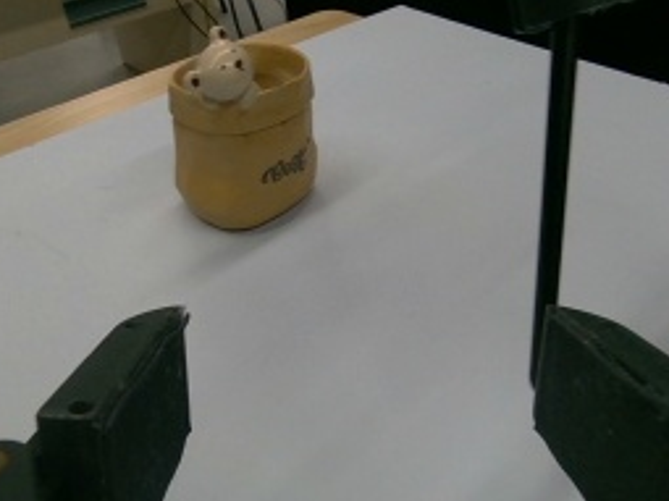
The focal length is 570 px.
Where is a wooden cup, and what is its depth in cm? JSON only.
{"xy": [247, 137], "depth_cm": 29.2}
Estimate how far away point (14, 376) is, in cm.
26.2
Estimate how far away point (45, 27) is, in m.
1.364
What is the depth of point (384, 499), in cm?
21.1
